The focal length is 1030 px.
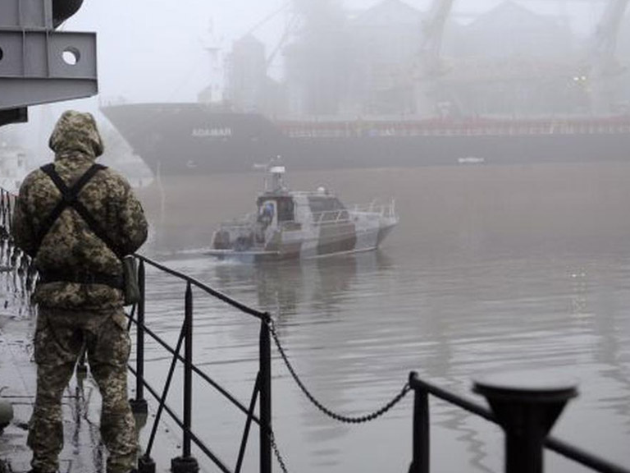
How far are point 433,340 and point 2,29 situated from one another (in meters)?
15.7

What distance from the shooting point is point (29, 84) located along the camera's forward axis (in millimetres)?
6454

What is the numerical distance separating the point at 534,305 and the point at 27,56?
22.5m

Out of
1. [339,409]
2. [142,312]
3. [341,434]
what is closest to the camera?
[142,312]

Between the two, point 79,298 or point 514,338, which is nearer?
point 79,298

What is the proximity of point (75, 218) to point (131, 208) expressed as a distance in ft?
0.76

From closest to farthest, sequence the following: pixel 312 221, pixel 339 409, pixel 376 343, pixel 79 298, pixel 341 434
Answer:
1. pixel 79 298
2. pixel 341 434
3. pixel 339 409
4. pixel 376 343
5. pixel 312 221

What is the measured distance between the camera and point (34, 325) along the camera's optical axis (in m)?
10.7

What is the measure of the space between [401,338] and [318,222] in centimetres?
2360

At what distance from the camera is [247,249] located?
4308 centimetres

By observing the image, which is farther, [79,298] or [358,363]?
[358,363]

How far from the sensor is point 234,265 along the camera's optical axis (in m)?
42.2

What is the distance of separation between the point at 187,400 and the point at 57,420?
1.02 m

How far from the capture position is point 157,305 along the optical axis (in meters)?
27.3

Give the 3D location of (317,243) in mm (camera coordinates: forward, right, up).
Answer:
(44603, 123, -302)

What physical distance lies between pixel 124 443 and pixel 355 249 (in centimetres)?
4251

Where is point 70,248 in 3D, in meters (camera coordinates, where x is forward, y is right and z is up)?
(4.15, -0.98, -0.05)

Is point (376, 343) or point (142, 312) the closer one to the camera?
point (142, 312)

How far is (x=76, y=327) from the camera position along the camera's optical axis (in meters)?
4.25

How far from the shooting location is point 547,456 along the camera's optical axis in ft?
38.2

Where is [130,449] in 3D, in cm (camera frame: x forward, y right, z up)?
(439, -78, -91)

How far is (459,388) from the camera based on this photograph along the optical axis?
15572mm

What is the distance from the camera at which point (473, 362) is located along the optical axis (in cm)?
1818
